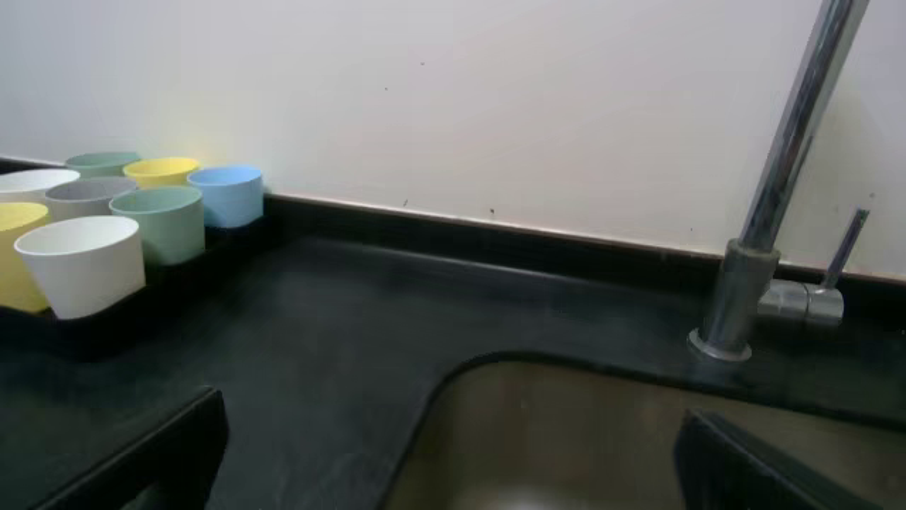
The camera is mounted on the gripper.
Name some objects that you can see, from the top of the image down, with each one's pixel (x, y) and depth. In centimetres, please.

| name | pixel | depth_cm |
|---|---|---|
| green cup | [89, 165] | 58.2 |
| yellow cup | [150, 173] | 52.9 |
| white cup | [26, 186] | 45.3 |
| blue cup | [232, 196] | 49.6 |
| gray cup | [82, 197] | 47.7 |
| green cup | [170, 220] | 41.9 |
| metal faucet | [750, 259] | 36.4 |
| white cup | [84, 267] | 33.9 |
| black tray | [123, 325] | 37.1 |
| sink | [514, 435] | 32.2 |

